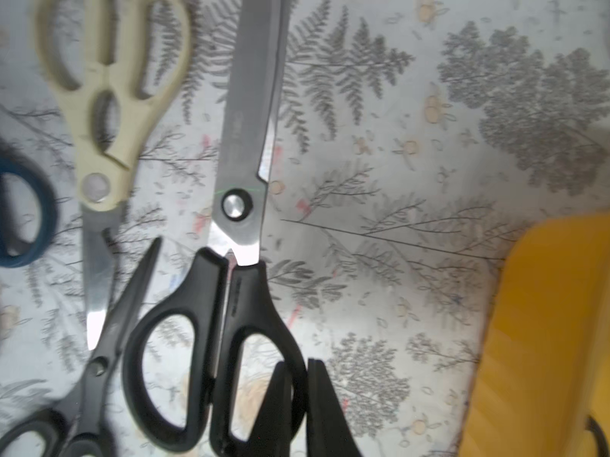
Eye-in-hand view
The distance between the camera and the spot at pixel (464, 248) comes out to 0.167 m.
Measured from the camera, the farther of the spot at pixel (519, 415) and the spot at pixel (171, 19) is the spot at pixel (171, 19).
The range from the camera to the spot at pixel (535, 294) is 0.134 m.
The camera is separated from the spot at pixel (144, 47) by 0.145 m.
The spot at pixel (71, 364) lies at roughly 0.148 m from the camera.
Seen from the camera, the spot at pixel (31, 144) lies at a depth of 0.145 m.
